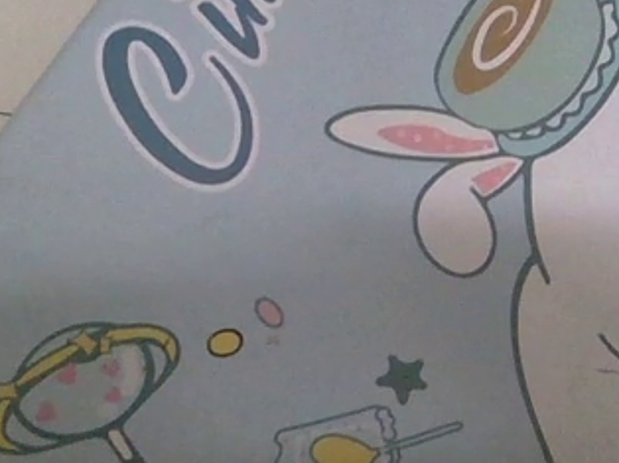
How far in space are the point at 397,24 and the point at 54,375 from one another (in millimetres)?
63

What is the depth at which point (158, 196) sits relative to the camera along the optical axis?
0.09 m

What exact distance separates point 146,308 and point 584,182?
0.196ft

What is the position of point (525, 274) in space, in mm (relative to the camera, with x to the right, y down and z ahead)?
(28, 6, 100)

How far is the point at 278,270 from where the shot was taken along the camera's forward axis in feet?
0.31

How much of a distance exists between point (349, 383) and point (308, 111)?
0.115 ft

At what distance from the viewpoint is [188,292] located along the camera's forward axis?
0.304ft

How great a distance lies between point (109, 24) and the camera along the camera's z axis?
0.10 m

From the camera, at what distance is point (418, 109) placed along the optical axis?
0.10 meters

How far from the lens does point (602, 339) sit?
0.10m

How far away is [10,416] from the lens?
0.284ft

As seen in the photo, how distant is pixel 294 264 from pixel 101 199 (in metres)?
0.03

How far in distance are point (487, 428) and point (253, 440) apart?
0.097 ft

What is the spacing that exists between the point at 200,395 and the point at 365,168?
3.5 cm

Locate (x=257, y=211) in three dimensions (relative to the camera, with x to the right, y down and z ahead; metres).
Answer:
(-0.007, -0.002, 0.096)

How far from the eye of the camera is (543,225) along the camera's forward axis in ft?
0.33

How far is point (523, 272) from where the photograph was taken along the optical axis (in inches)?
3.92

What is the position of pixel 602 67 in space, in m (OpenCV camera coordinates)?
(0.041, -0.023, 0.108)
